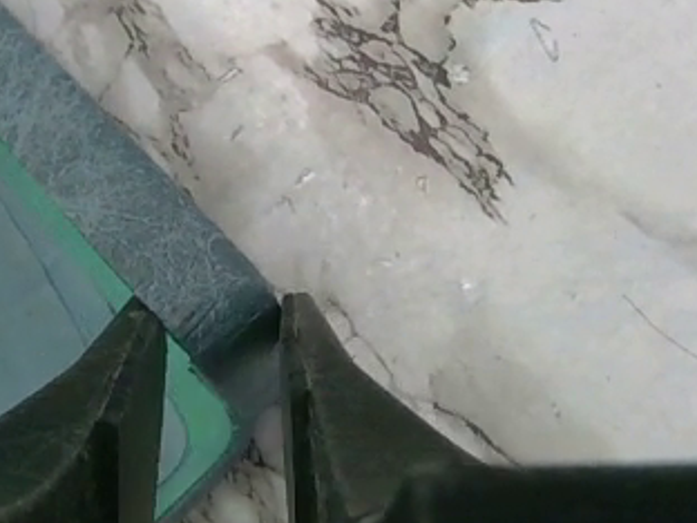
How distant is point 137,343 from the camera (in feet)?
0.380

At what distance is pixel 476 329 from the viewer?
20.6 cm

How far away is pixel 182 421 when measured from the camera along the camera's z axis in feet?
0.678

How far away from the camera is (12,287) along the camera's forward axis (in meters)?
0.222

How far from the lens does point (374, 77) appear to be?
22.3 centimetres

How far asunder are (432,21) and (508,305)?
7.5cm

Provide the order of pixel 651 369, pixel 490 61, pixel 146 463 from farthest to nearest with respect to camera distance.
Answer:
pixel 490 61 → pixel 651 369 → pixel 146 463

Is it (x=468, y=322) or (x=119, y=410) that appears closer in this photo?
(x=119, y=410)

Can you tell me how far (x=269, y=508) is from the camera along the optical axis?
20.4cm

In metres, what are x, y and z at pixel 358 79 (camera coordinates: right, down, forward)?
(0.002, -0.047, 0.223)

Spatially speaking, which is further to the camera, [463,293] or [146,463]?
[463,293]

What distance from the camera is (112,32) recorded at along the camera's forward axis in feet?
0.776

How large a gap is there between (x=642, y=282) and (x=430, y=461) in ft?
0.448

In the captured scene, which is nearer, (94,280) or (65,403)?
(65,403)

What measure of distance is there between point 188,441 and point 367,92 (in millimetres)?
96

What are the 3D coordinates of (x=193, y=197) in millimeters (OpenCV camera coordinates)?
(-40, -16, 223)

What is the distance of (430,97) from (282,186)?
0.043m

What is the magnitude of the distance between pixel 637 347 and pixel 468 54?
81 mm

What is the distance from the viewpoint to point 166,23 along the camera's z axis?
23.5 cm

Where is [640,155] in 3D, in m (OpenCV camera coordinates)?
(0.067, -0.025, 0.209)

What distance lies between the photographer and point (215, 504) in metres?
0.206

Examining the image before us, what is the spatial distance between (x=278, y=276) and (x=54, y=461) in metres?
0.138

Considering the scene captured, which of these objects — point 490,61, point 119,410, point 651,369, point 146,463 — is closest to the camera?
point 119,410
